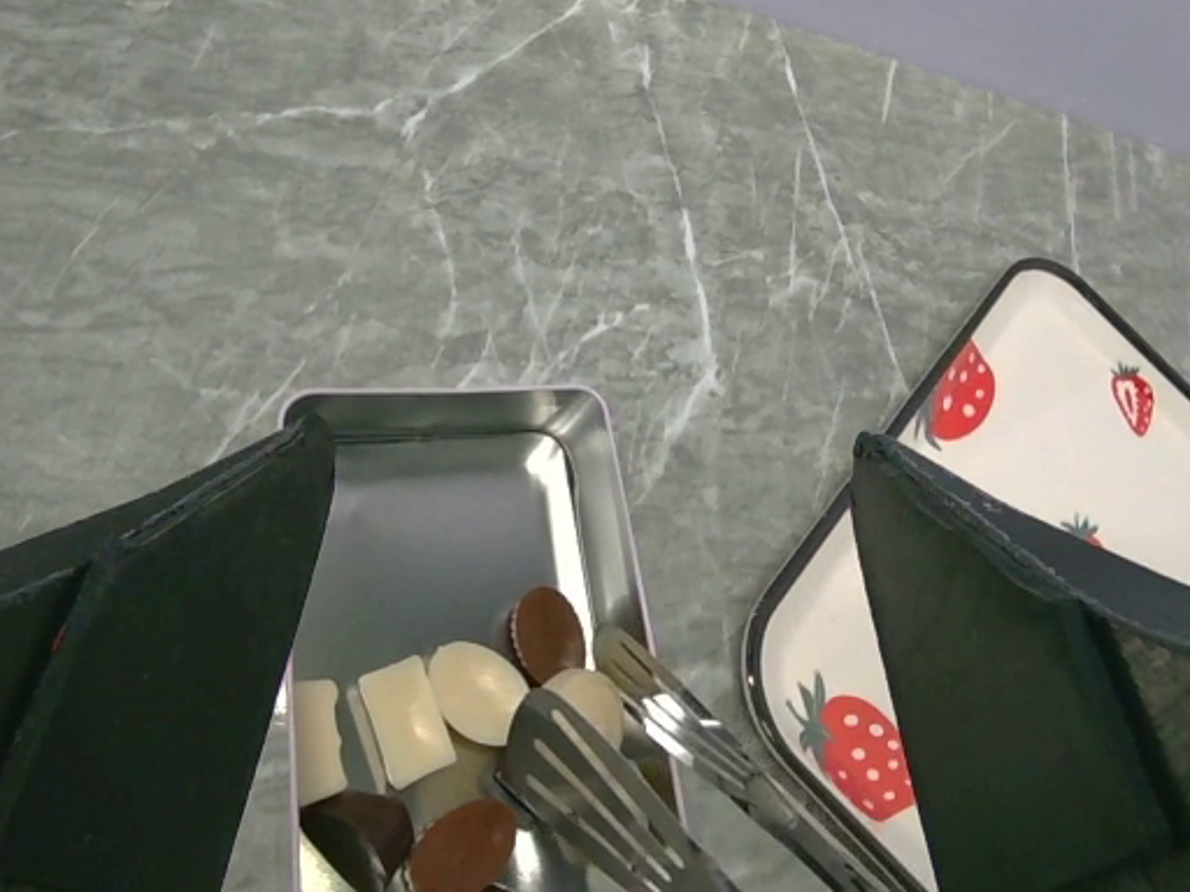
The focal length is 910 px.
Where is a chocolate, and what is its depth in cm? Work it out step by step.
Position in the image: (466, 695)
Opposite edges: (427, 672), (515, 710)
Span in pixels = √((515 − 427)² + (710 − 672)²) = 96 px
Actual span ≈ 3.2 cm
Depth = focal length × actual span / span in pixels = 910 × 3.2 / 96 = 30.3 cm
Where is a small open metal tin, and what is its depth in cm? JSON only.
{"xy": [442, 405], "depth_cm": 33.0}
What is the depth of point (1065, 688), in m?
0.08
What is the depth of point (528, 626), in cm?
31.8
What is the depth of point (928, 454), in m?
0.45
